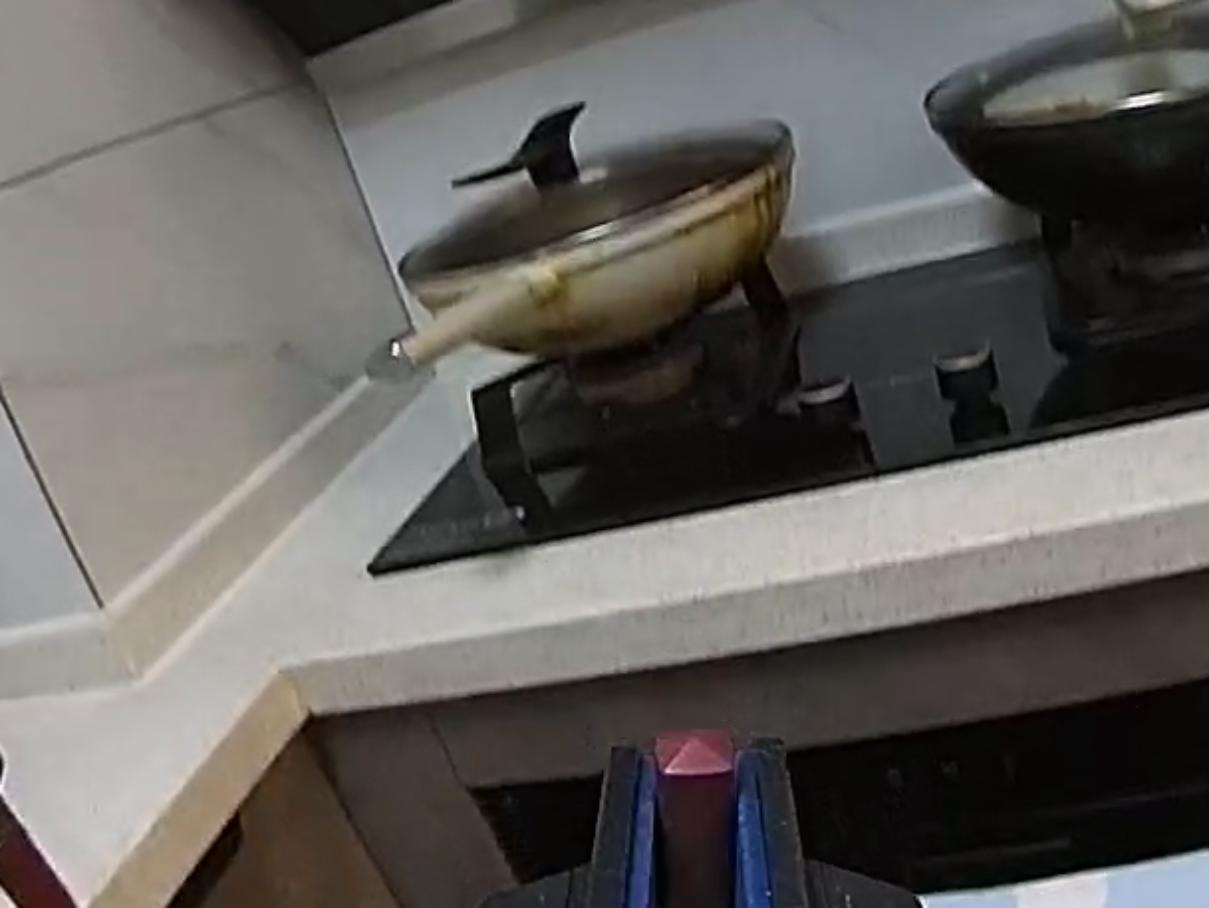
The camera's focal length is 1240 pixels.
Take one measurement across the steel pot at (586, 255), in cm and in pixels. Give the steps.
Actual size ≈ 28.0 cm
Edges: (420, 243), (784, 211)
Apparent size = √((784 − 420)² + (243 − 211)²) = 365 px
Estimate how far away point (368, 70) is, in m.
1.141
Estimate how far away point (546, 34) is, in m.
1.136
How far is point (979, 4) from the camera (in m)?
1.045
